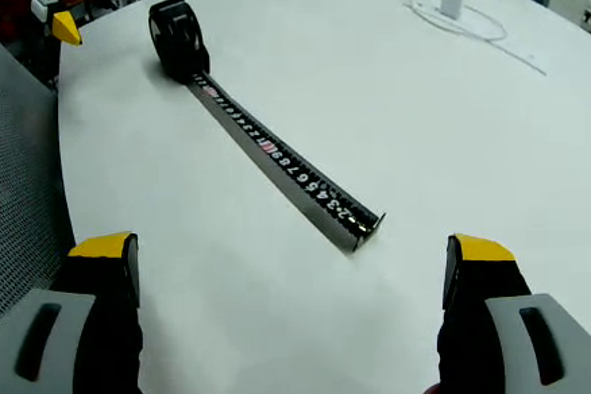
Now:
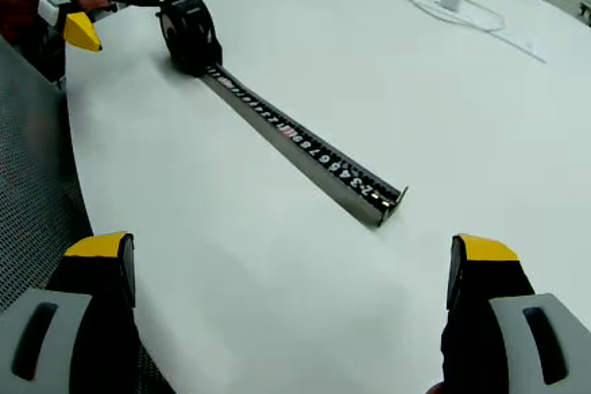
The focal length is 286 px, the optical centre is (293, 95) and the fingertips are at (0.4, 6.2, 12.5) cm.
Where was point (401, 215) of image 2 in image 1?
[379, 239]
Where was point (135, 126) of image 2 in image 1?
[122, 129]
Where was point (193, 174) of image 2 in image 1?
[176, 184]
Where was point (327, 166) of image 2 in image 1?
[304, 186]
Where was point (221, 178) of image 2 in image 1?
[202, 190]
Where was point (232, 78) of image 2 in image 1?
[218, 88]
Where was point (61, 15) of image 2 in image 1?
[49, 14]
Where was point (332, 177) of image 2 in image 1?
[308, 198]
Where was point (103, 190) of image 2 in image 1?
[89, 195]
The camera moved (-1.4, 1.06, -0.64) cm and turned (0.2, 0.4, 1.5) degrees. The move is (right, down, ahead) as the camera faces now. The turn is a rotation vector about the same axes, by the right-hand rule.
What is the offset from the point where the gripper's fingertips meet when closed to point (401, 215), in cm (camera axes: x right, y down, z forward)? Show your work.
Match in image 1: (379, 239)
Lens distortion: too large to triangulate
Depth ~ 16.5 cm
Right of the camera ~ 7.0 cm
Down from the camera ~ 7.8 cm
From the fingertips = (right, down, depth) - fingertips = (7.0, 7.8, 16.5) - (0.4, 6.2, 12.5) = (6.6, 1.6, 4.0) cm
Would closing now pinch that exact spot? no
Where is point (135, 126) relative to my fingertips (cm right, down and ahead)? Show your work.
Match in image 1: (122, 129)
Lens distortion: too large to triangulate
Depth ~ 23.4 cm
Right of the camera ~ -14.5 cm
Down from the camera ~ 2.8 cm
From the fingertips = (right, down, depth) - fingertips = (-14.5, 2.8, 23.4) - (0.4, 6.2, 12.5) = (-14.9, -3.4, 10.9) cm
Would closing now pinch that exact spot? no
